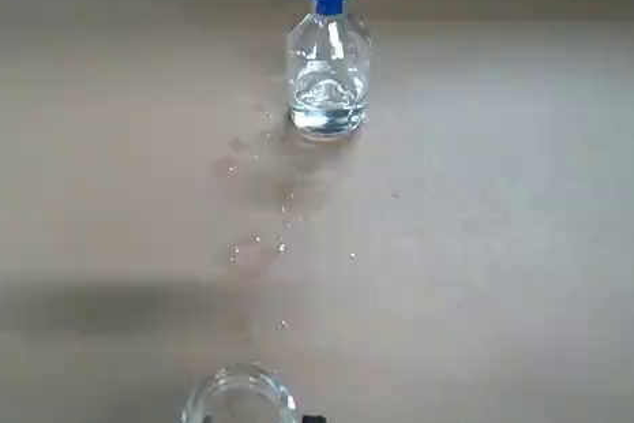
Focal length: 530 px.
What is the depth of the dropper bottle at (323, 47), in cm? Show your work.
Real size ≈ 5.5 cm
Opposite edges: (287, 47), (370, 47)
Apparent size = 370 - 287 = 83 px
Distance from the camera = focal length * real size / apparent size = 530 * 5.5 / 83 = 35.1 cm
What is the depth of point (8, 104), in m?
0.429
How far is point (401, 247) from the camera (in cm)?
32.8
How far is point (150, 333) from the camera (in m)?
0.305
